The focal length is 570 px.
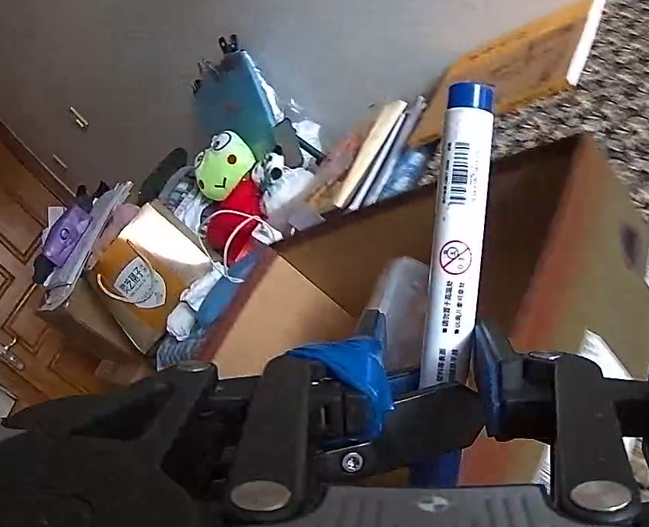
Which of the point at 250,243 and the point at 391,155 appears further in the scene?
the point at 250,243

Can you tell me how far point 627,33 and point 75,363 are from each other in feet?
8.28

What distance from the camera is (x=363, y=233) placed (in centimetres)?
42.6

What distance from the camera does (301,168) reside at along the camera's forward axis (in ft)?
3.05

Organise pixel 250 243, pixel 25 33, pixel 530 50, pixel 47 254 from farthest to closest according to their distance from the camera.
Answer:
pixel 25 33 > pixel 47 254 > pixel 250 243 > pixel 530 50

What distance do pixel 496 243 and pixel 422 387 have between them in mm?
242

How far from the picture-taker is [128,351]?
1.24 meters

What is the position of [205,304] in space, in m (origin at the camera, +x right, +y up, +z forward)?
(-0.190, -0.068, 0.916)

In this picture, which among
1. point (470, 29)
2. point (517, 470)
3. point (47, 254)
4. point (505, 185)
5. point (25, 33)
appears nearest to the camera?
point (517, 470)

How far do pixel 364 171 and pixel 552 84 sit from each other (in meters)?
0.31

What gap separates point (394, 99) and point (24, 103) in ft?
5.47

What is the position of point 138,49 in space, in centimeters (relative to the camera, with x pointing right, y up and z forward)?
(-44.5, 46.9, 122.6)

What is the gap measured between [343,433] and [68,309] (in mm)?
1262

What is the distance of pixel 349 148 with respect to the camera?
2.777 ft

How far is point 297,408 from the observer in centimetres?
8.2

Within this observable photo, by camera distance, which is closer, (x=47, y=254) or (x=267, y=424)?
(x=267, y=424)

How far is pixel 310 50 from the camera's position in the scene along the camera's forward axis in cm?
93.9

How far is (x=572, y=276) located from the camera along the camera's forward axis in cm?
22.3

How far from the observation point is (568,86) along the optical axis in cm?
52.1

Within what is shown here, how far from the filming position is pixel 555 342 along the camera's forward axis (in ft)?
0.69

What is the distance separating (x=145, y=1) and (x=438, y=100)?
2.294 ft

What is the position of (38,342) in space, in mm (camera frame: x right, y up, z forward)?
(-1298, -382, 2384)

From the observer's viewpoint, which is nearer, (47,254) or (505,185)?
(505,185)
